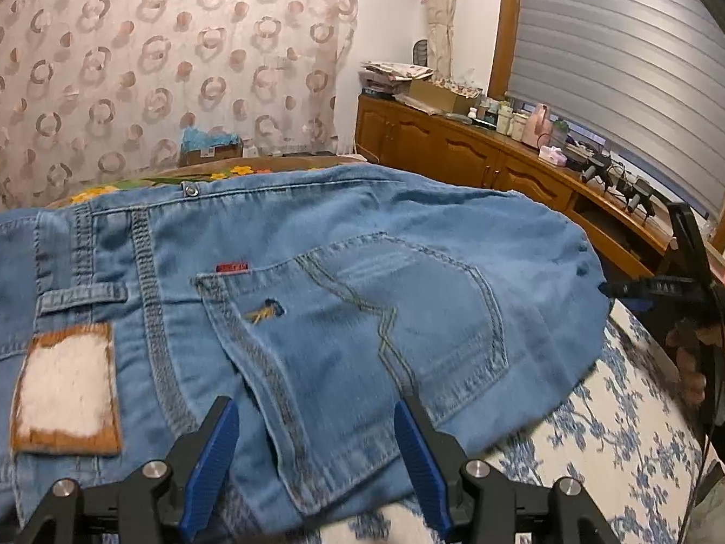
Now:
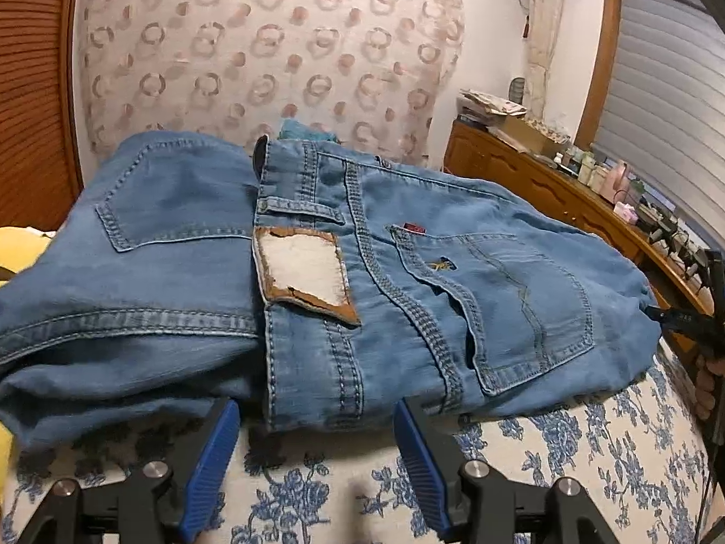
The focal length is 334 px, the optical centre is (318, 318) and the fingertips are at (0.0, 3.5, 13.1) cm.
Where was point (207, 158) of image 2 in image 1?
[18, 243]
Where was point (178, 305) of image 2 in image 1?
out of view
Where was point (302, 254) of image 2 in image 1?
[68, 366]
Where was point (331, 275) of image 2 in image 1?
[97, 387]
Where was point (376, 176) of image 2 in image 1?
[177, 213]
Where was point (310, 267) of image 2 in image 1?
[72, 384]
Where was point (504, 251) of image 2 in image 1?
[363, 263]
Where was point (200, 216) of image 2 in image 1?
[0, 327]
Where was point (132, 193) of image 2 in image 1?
out of view
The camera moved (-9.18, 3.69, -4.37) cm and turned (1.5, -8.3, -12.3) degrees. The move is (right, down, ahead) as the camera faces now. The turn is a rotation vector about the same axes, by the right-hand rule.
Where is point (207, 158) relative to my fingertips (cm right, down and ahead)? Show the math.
Same point in image 1: (18, 243)
Lens distortion: too large to triangulate
Depth by eye ≈ 24.6 cm
Right of the camera ≈ -9.3 cm
Down from the camera ≈ -13.5 cm
Offset = (right, down, depth) - fingertips = (-9.3, -13.5, 24.6) - (0.0, 3.5, 13.1) = (-9.3, -17.0, 11.5) cm
Is that point where the fingertips would close? no
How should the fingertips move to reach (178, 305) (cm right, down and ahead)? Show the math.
Same point in image 1: out of view, so can't triangulate
Depth by eye ≈ 13.8 cm
Right of the camera ≈ -6.2 cm
Down from the camera ≈ -0.6 cm
Offset = (right, down, depth) - fingertips = (-6.2, -0.6, 13.8) - (0.0, 3.5, 13.1) = (-6.2, -4.1, 0.7) cm
Is that point where the fingertips would close? no
